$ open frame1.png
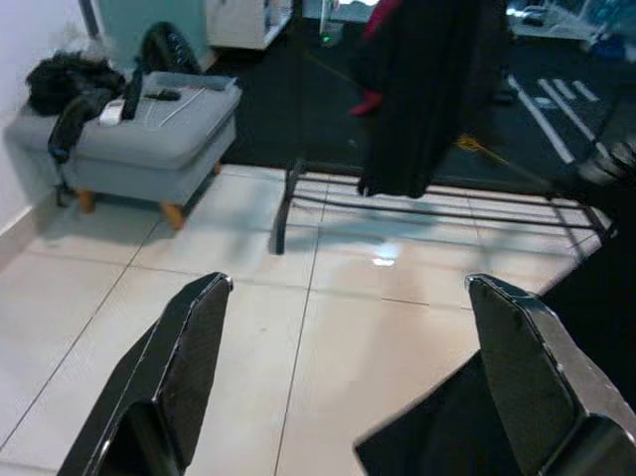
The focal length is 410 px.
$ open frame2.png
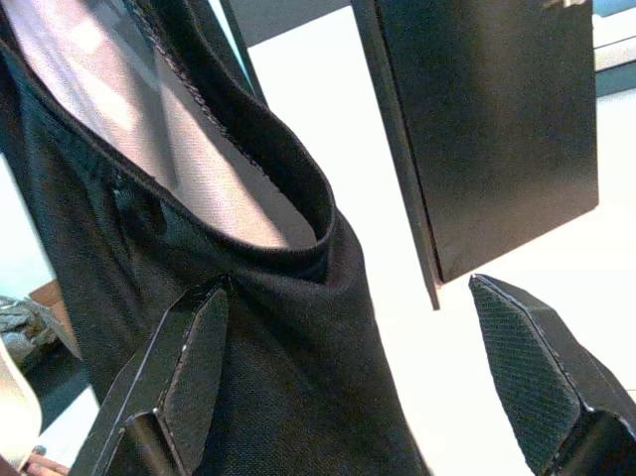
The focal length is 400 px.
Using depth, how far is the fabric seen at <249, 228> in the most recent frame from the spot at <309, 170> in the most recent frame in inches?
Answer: 0.9
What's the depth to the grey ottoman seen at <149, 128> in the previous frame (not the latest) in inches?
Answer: 41.7
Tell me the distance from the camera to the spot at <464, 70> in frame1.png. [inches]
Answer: 37.0
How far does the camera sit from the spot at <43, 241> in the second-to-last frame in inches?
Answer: 46.6
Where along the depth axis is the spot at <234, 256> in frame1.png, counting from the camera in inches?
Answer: 47.6
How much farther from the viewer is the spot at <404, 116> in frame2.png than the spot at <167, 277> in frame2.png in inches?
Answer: 39.3
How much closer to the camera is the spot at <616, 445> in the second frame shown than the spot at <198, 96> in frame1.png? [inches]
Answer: 46.6
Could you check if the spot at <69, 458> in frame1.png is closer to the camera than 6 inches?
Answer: Yes.
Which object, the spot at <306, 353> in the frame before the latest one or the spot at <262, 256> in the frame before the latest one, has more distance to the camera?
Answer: spot at <262, 256> in the frame before the latest one
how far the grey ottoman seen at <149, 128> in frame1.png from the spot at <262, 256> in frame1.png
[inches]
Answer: 18.7
